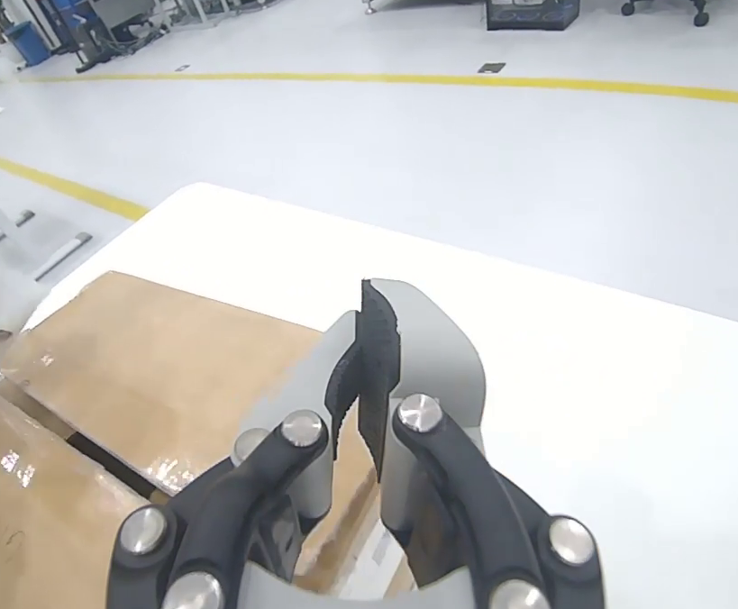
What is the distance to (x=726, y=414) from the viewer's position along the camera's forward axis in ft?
1.055

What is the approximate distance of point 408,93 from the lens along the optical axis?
225.4 centimetres

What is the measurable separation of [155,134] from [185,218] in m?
2.419

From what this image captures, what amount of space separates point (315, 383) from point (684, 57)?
252.2cm

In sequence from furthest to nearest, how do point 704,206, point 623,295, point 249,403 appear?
1. point 704,206
2. point 623,295
3. point 249,403

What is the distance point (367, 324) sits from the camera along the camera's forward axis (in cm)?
11.9

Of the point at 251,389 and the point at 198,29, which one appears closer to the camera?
the point at 251,389

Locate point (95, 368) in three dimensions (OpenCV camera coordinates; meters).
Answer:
(-0.184, 0.044, 0.284)

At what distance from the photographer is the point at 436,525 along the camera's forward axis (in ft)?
0.253

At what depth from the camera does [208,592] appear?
2.19 inches

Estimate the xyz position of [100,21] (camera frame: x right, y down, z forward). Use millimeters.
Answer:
(-2804, -2944, 4390)

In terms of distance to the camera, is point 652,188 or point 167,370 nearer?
point 167,370

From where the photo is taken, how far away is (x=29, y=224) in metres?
2.281

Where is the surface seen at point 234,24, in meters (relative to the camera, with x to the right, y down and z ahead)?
(-1.302, -2.665, 4.115)

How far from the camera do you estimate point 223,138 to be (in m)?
2.417

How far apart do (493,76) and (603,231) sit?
125.6cm

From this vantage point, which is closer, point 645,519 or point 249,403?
point 249,403

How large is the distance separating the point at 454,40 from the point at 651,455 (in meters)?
2.842

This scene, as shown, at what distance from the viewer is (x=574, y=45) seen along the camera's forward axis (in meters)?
2.177

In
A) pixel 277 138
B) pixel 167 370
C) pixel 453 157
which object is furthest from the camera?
pixel 277 138

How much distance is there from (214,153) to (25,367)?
2.271m

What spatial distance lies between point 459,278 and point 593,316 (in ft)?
0.471

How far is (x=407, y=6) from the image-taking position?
3.229 m
